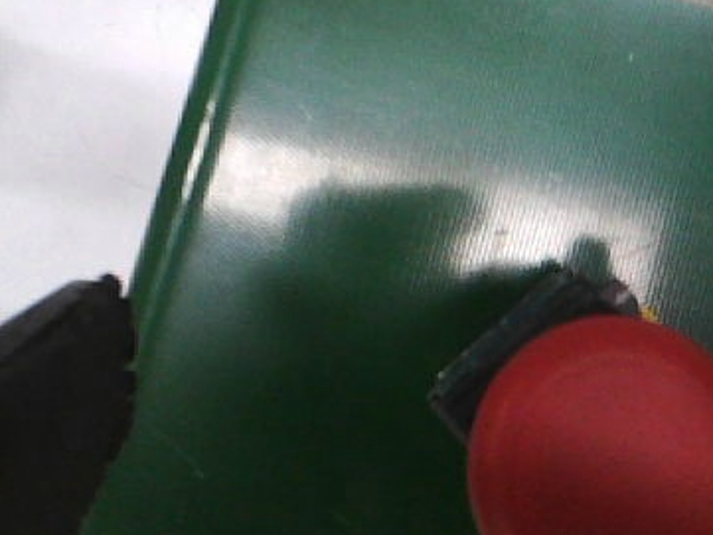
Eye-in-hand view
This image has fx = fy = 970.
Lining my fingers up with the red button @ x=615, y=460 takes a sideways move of 2 cm to the right.
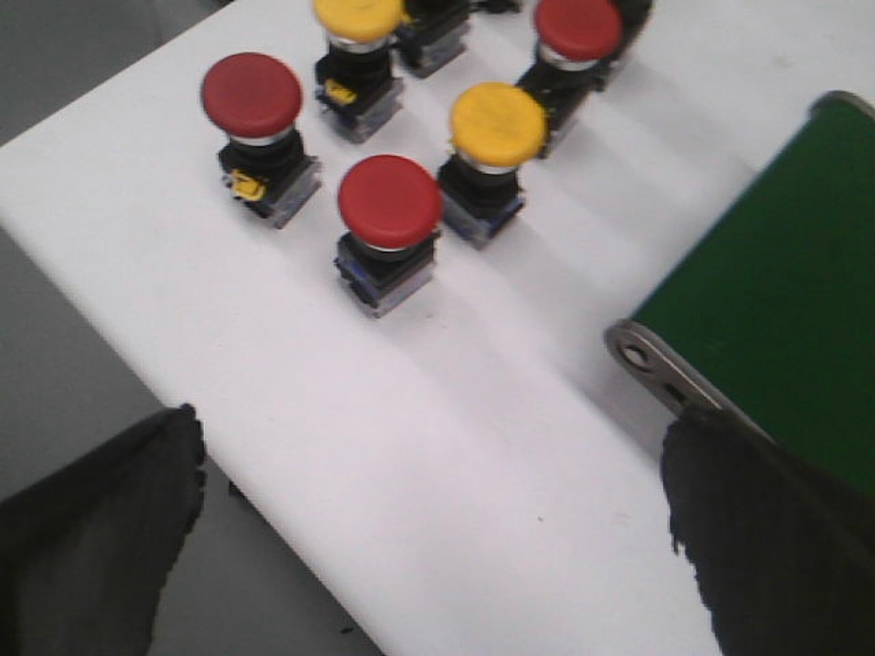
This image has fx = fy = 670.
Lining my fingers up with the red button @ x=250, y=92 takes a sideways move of 7 cm to the left.
